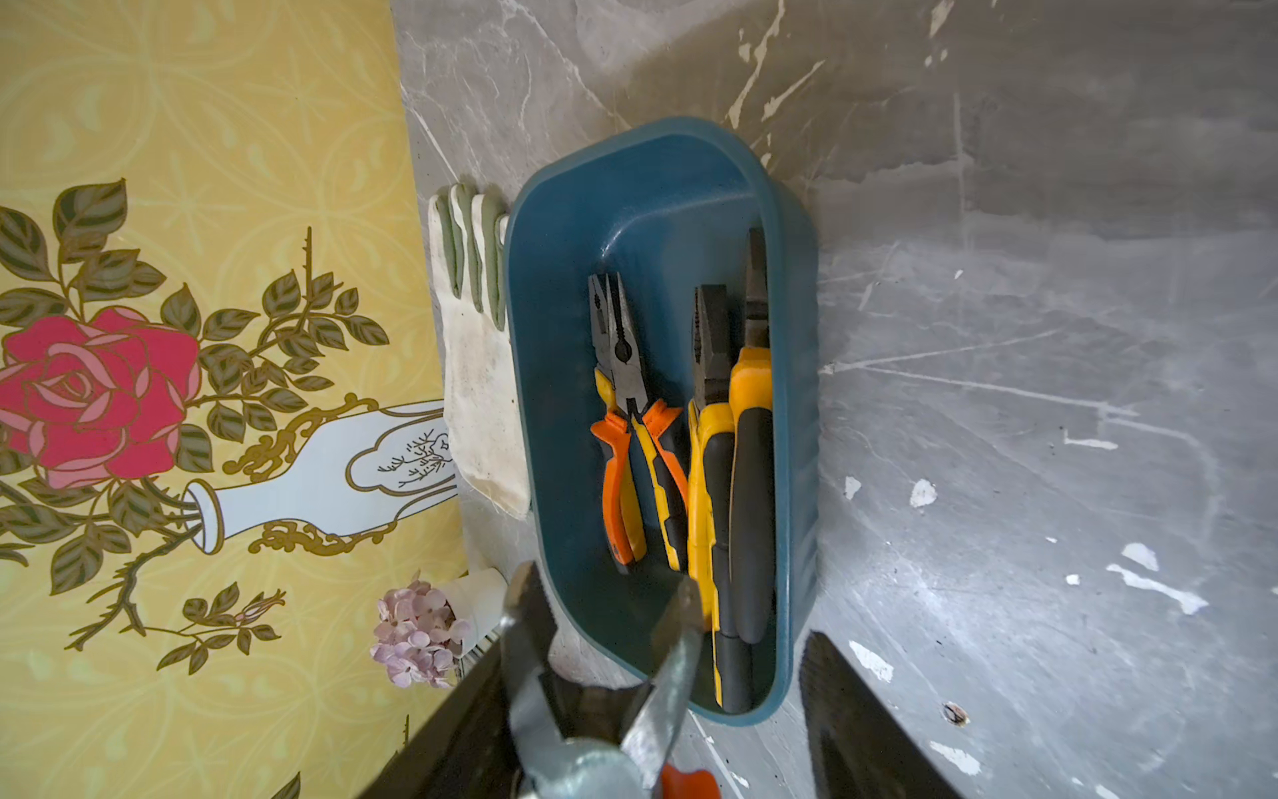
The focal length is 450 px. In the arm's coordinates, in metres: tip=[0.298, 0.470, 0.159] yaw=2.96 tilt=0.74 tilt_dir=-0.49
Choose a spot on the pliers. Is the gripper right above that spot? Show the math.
Pliers: at (619, 364)
Spot straight below the gripper: (660, 654)
Offset right in the image ≈ -0.128 m
Offset up in the image ≈ 0.028 m
Image right, in the arm's axes = (cos(yaw), sin(yaw)) = (cos(2.96), sin(2.96)) = (-0.984, 0.181)
Image up, in the arm's axes = (-sin(yaw), cos(yaw)) = (-0.181, -0.984)
Move = offset right × image right + offset up × image up = -0.128 × (-0.984, 0.181) + 0.028 × (-0.181, -0.984) = (0.121, -0.051) m
Goal = tip + move = (0.298, 0.470) + (0.121, -0.051) = (0.419, 0.419) m
Length of the move = √(0.121² + (-0.051)²) = 0.131 m
Lined up (within 0.02 m)? 0.131 ≥ 0.02, so no
